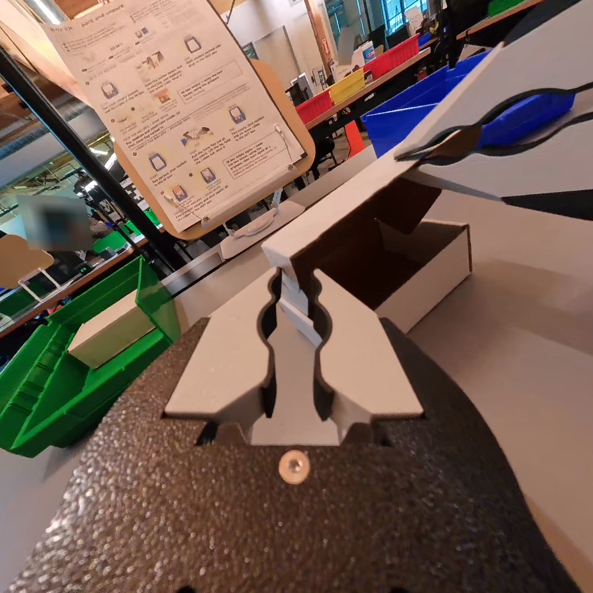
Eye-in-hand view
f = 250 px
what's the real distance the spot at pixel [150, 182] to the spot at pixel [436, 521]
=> It's about 0.579 m.
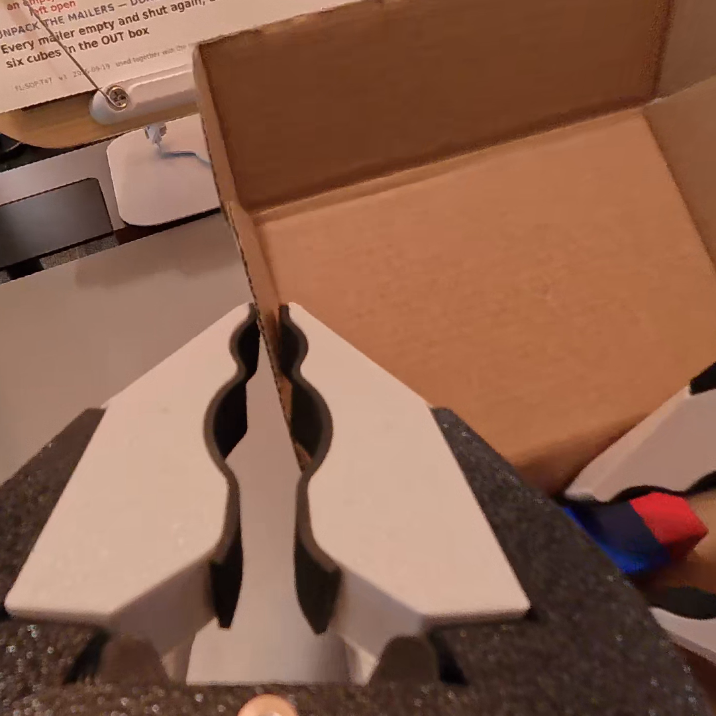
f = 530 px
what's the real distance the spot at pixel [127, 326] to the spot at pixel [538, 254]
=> It's about 0.226 m.
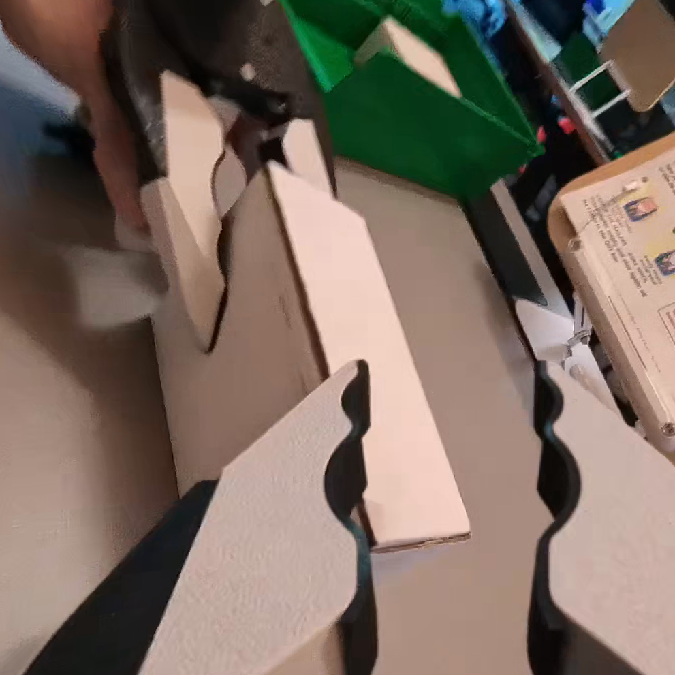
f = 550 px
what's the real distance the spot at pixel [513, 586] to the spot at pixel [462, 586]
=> It's about 0.052 m.
